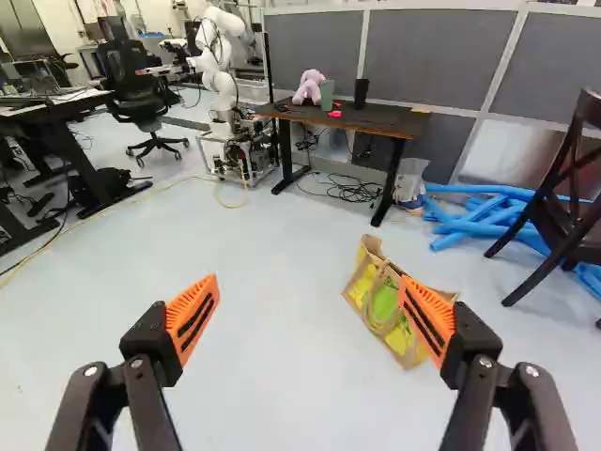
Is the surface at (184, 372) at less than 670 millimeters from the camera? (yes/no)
no
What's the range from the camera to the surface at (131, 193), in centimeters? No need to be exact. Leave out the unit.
195
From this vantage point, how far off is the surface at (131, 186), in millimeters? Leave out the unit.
2029
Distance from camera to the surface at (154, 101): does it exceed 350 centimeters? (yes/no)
no
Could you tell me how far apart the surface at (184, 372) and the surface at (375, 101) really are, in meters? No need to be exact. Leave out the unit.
1.93
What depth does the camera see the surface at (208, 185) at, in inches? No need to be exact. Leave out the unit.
81
